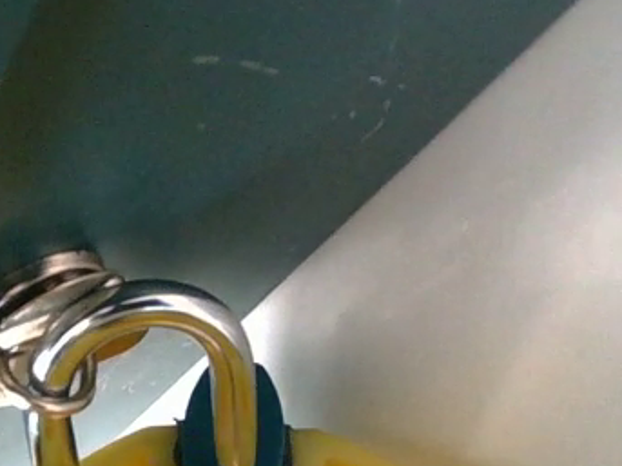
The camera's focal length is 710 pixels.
The padlock at (x=233, y=463) is at a depth of 77mm.
The spot at pixel (x=330, y=405) lies at roughly 104mm from the camera.
The z-distance from the camera to the spot at pixel (x=566, y=258) is 82mm.
Relative to the camera, the spot at pixel (x=187, y=174) sits at a depth of 74mm.
The distance from the camera to the spot at pixel (x=425, y=390) is 94mm.
The distance of the spot at pixel (x=187, y=174) from the padlock at (x=233, y=463) is about 31mm.
